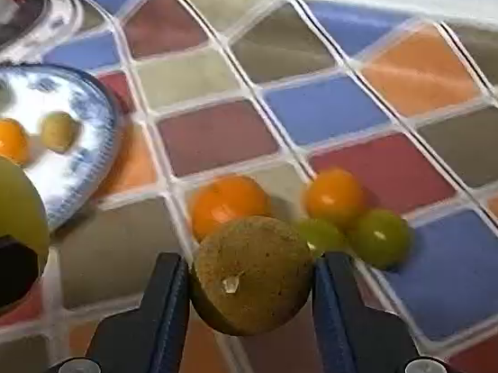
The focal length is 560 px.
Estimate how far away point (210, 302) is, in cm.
11.2
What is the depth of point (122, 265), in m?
0.276
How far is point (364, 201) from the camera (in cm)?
27.7
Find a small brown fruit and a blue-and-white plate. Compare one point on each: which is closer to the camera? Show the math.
Small brown fruit: at (254, 264), depth ≈ 11.3 cm
Blue-and-white plate: at (29, 89), depth ≈ 40.8 cm
Compare the depths: 11.3 < 40.8
Closer to the camera: small brown fruit
